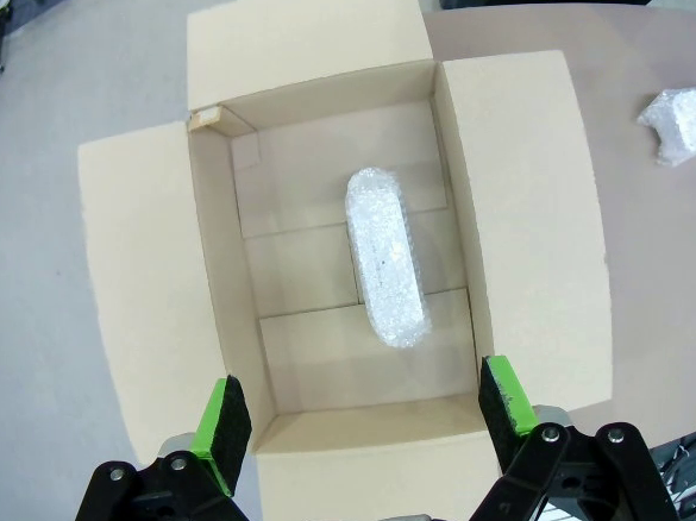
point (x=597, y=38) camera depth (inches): 17
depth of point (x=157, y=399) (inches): 15
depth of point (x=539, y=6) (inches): 17
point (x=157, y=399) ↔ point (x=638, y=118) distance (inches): 25
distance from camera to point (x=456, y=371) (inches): 19
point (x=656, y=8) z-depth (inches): 16
